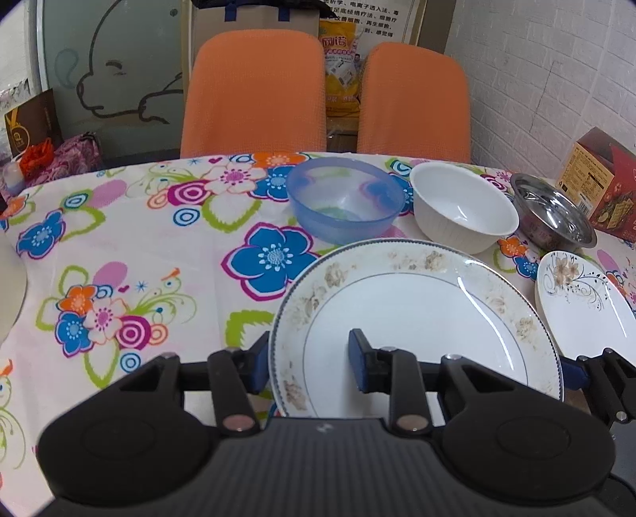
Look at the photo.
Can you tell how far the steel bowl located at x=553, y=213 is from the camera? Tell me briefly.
Roughly 31.4 centimetres.
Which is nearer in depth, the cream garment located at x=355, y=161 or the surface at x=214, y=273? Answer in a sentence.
I don't see a cream garment.
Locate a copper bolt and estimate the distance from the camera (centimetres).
The camera can't see the copper bolt from here.
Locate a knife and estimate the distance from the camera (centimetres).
I can't find the knife in this picture.
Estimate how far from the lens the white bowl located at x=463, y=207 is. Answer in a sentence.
It's about 30.0 centimetres away.
